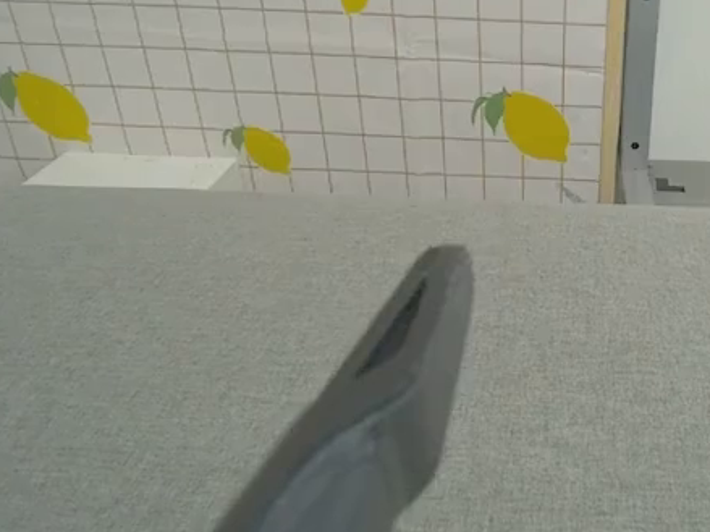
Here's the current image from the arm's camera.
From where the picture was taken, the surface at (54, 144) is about 114.4 centimeters away.
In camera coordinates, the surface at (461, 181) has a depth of 101.3 centimeters.
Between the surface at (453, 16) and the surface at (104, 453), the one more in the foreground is the surface at (104, 453).
